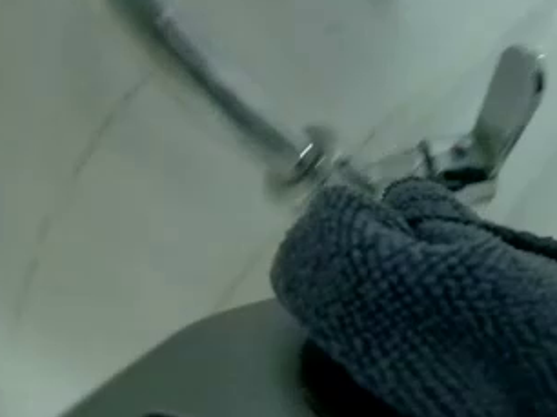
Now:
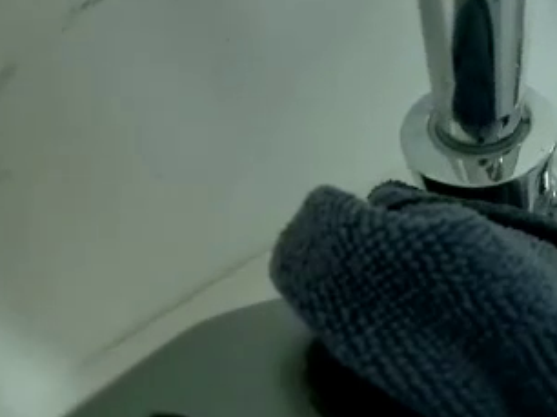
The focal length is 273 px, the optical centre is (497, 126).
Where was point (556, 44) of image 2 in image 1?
[404, 49]
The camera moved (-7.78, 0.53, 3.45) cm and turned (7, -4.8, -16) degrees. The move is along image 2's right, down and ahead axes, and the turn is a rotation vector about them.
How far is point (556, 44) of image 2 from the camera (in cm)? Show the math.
Match in image 1: (404, 49)
Lens distortion: small
Corrected for the turn = (404, 49) rotated by (-7, 4.8, 16) degrees = (450, 67)
Parallax in x = 450 - 556 = -106 px
Pixels from centre = 450 - 497 = -47 px
Depth = (focal length × move right - pixels from centre × move ahead) / parallax = (273 × (-7.78) - (-47) × 3.45) / (-106) = (-2123.94 - (-162.15)) / (-106) = -1961.79 / (-106) = 18.5 cm
